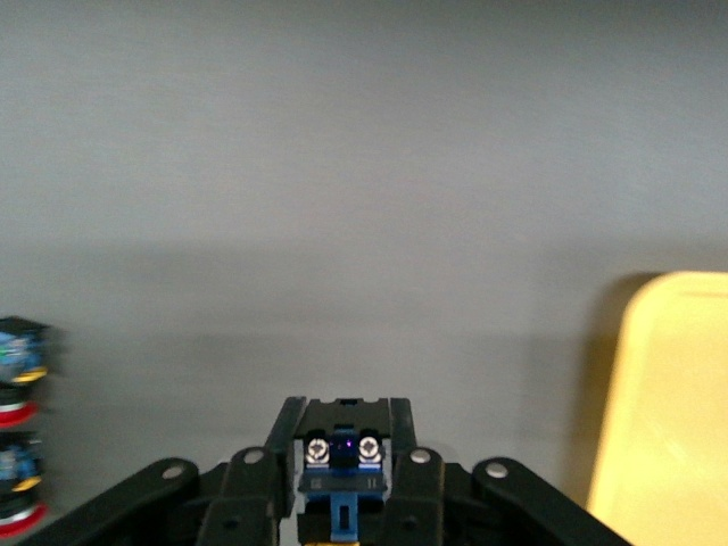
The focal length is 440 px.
The distance from the camera to point (324, 163) is 30.6 cm.
The distance from the camera to point (484, 421) is 34.8 cm.
The distance from the camera to point (10, 173) is 31.5 cm.
The distance from the camera to point (154, 504) is 10.0 cm.
